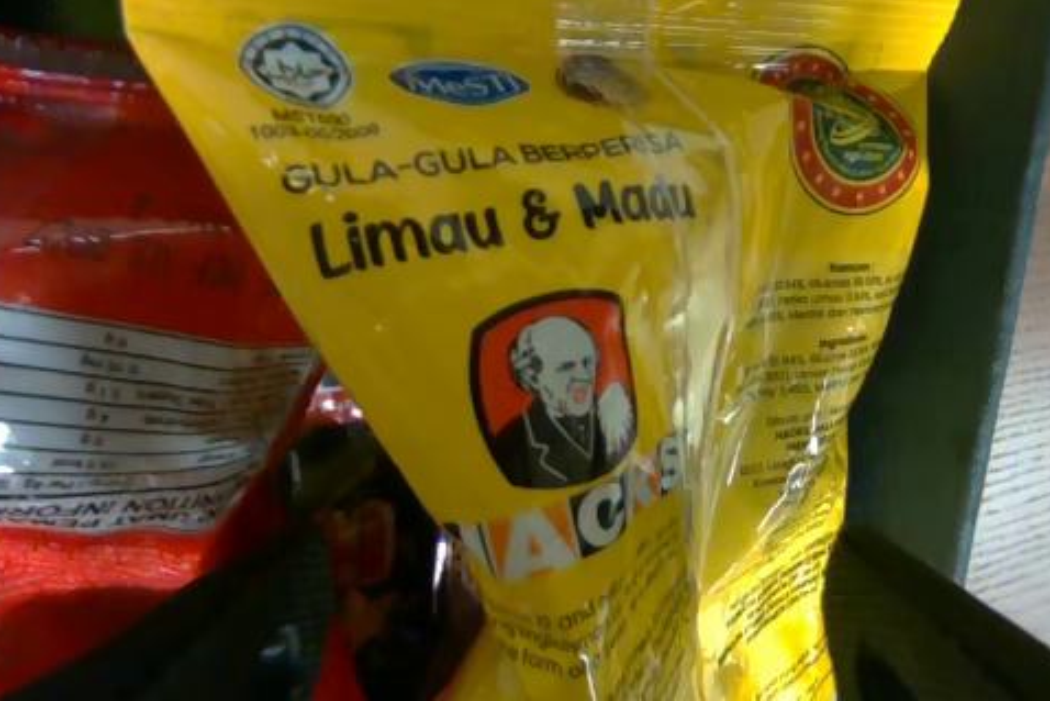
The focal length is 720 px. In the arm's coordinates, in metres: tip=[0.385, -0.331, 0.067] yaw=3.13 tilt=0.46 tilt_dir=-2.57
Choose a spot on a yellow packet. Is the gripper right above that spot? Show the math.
Yellow packet: pixel (559, 148)
Spot straight below the gripper: (448, 396)
Error right in the picture ≈ -0.007 m (as if seen from straight overhead; perspective puts the point's pixel right of the landing spot)
Error up in the picture ≈ 0.054 m
Picture right, in the arm's axes = (cos(yaw), sin(yaw)) = (cos(3.13), sin(3.13)) = (-1.000, 0.012)
Picture up, in the arm's axes = (-sin(yaw), cos(yaw)) = (-0.012, -1.000)
Move = error right × picture right + error up × picture up = -0.007 × (-1.000, 0.012) + 0.054 × (-0.012, -1.000) = (0.006, -0.054) m
New position = tip + move = (0.385, -0.331) + (0.006, -0.054) = (0.391, -0.385) m
Distance to move = √(0.006² + (-0.054)²) = 0.054 m
Lined up (within 0.02 m)? 0.054 ≥ 0.02, so no
